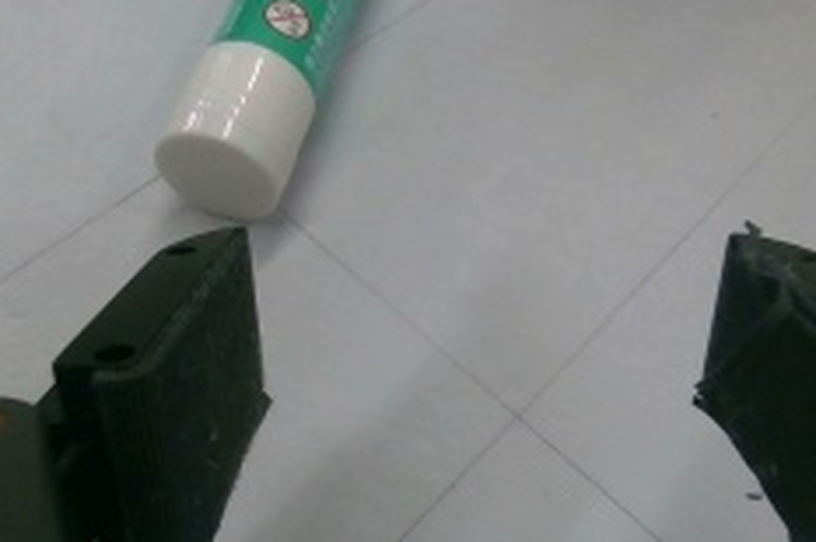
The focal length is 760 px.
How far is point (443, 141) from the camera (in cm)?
17.8
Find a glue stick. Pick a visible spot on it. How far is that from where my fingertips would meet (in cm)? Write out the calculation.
Where the fingertips would meet: pixel (467, 324), depth ≈ 10.8 cm
Glue stick: pixel (246, 110), depth ≈ 14.6 cm
Ahead = object depth - fingertip depth = 14.6 - 10.8 = 3.8 cm
Right of the fingertips ≈ -4.1 cm
Down from the fingertips ≈ -4.3 cm
Distance = √(ahead² + right² + down²) = √(3.8² + (-4.1)² + (-4.3)²) = 7.1 cm
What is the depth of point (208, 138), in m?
0.14
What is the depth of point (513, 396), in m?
0.15
